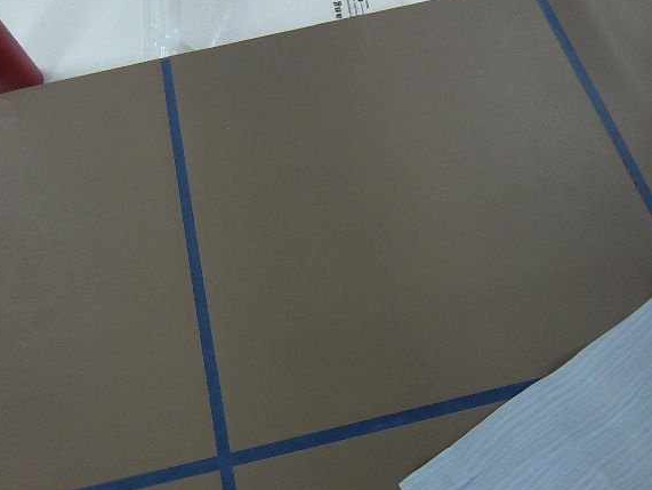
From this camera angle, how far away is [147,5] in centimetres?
69.2

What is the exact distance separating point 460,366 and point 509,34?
343 mm

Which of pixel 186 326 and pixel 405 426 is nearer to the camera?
pixel 405 426

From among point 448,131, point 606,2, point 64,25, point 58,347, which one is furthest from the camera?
point 64,25

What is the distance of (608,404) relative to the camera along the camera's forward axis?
0.413 metres

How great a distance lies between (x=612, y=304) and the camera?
0.442 metres

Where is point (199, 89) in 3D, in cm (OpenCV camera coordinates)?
(-12.8, -15.6, 53.1)

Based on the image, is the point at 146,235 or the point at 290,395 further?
the point at 146,235

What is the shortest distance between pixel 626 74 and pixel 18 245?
598 mm

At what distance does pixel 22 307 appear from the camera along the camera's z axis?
452 millimetres

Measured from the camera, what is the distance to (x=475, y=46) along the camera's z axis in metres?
0.542

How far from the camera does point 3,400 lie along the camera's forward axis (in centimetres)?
42.4

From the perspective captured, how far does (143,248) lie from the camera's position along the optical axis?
47.0cm

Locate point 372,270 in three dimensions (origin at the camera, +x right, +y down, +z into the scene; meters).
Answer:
(0.040, 0.022, 0.458)

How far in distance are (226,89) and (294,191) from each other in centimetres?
13.5

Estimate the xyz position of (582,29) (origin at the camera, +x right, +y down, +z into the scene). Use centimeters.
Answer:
(26.2, -22.0, 54.6)

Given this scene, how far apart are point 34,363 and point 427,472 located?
327mm

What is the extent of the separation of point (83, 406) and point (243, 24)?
1.606ft

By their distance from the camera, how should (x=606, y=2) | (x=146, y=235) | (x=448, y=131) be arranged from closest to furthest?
(x=146, y=235) → (x=448, y=131) → (x=606, y=2)

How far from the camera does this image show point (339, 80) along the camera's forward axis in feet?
1.741

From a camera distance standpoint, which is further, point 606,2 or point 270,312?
point 606,2

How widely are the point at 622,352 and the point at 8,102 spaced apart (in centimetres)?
61.4

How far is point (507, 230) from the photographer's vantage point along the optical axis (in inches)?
18.42
